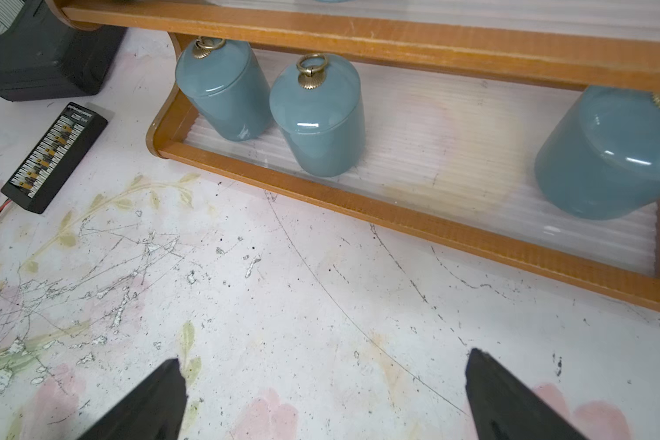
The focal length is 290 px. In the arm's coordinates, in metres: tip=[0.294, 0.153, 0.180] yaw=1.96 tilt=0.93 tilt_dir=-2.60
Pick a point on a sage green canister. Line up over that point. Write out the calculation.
Sage green canister: pixel (316, 91)
Going straight down, the gripper lands at: (363, 364)
Error right in the picture ≈ -0.018 m
Error up in the picture ≈ 0.170 m
Picture right, in the arm's axes = (cos(yaw), sin(yaw)) = (cos(1.96), sin(1.96)) = (-0.379, 0.925)
Picture up, in the arm's axes = (-sin(yaw), cos(yaw)) = (-0.925, -0.379)
Move = error right × picture right + error up × picture up = -0.018 × (-0.379, 0.925) + 0.170 × (-0.925, -0.379) = (-0.150, -0.081) m
Target = tip + move = (0.294, 0.153) + (-0.150, -0.081) = (0.144, 0.072) m
Length of the move = √((-0.150)² + (-0.081)²) = 0.170 m
Already lined up (within 0.02 m)? 0.170 ≥ 0.02, so no
